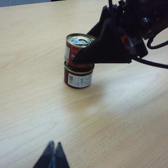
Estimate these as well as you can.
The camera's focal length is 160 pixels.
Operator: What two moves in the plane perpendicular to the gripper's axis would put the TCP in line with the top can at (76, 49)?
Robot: Right: 1.7 cm / up: 0.9 cm
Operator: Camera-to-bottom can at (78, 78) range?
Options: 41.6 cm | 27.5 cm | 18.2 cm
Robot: 27.5 cm
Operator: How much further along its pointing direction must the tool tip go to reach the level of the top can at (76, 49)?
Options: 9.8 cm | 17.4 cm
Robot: 17.4 cm
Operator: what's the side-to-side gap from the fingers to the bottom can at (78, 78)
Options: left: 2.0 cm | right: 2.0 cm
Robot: right: 2.0 cm
